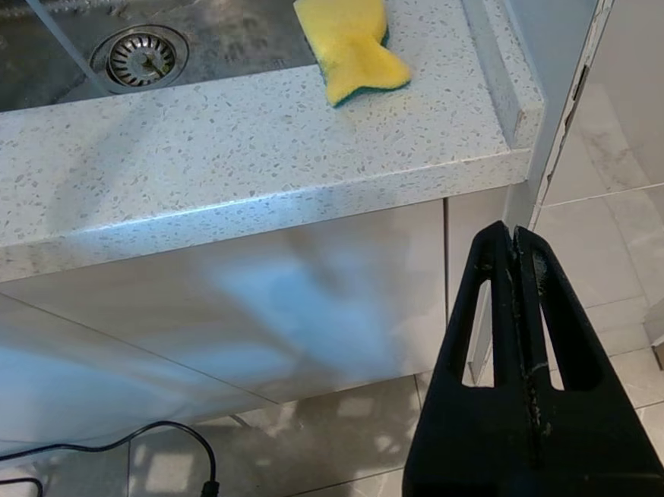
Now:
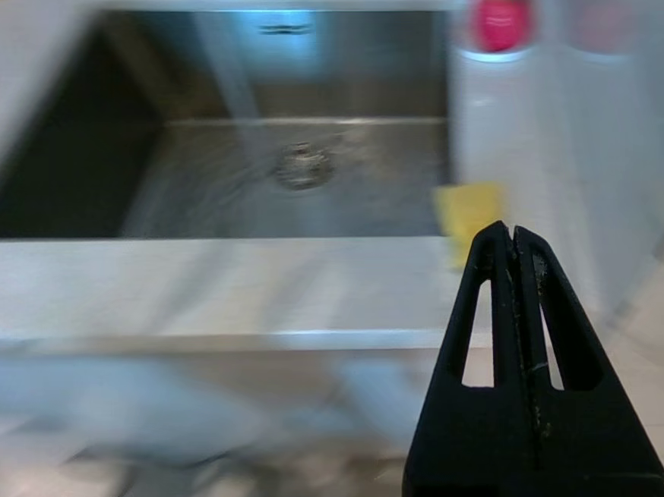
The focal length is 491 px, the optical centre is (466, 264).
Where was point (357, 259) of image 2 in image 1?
[188, 88]
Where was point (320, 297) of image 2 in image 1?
[141, 148]
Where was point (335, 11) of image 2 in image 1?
out of view
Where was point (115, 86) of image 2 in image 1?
out of view
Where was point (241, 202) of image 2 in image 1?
[57, 87]
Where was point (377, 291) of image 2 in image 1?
[224, 126]
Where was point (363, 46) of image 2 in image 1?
out of view
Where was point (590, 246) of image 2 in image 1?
[515, 10]
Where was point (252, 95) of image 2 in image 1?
out of view
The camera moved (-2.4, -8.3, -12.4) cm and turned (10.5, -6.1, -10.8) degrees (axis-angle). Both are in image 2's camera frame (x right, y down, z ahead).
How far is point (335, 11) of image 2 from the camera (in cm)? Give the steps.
Match in image 1: out of view, so can't triangulate
Depth by eye ≈ 71.1 cm
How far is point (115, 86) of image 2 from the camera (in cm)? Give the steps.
Match in image 1: out of view, so can't triangulate
Depth by eye ≈ 70.6 cm
